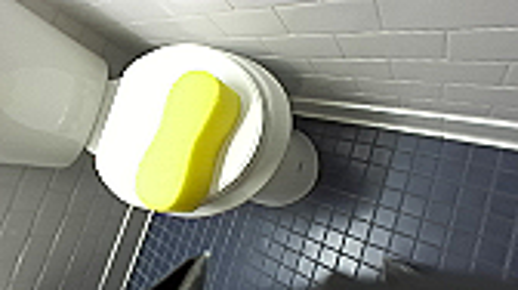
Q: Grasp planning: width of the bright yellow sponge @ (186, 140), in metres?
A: 0.113
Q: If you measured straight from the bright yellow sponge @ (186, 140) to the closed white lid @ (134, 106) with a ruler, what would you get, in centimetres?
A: 30.4
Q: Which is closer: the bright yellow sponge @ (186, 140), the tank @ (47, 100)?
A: bright yellow sponge
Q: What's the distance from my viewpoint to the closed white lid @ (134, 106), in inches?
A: 25.2
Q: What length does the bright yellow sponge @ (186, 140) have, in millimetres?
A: 217
